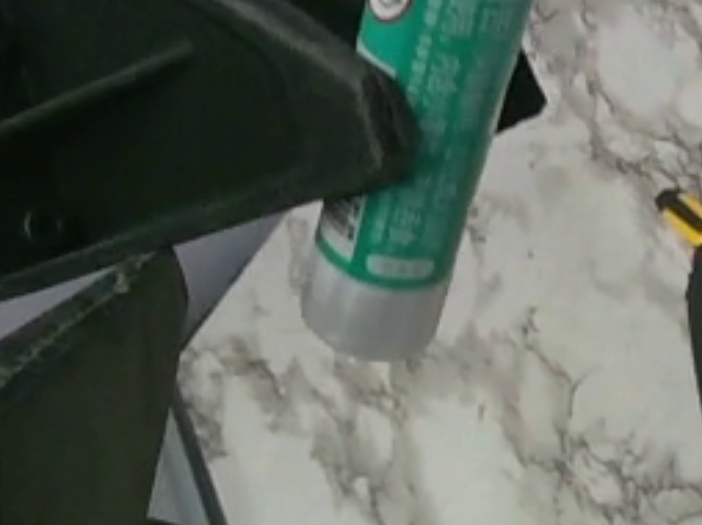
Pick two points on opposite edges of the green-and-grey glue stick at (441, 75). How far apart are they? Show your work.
True size ≈ 1.7 cm
Endpoints: (363, 55), (505, 92)
Size in pixels = √((505 - 363)² + (92 - 55)²) = 147 px
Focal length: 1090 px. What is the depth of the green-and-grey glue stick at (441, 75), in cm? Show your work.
Depth = focal length · true size / size in pixels = 1090 · 1.7 / 147 = 12.6 cm
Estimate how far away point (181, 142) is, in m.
0.147
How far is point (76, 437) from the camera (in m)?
0.109
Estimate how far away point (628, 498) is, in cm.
44.7
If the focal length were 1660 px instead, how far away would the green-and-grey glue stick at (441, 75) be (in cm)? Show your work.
Depth = focal length · true size / size in pixels = 1660 · 1.7 / 147 = 19.2 cm
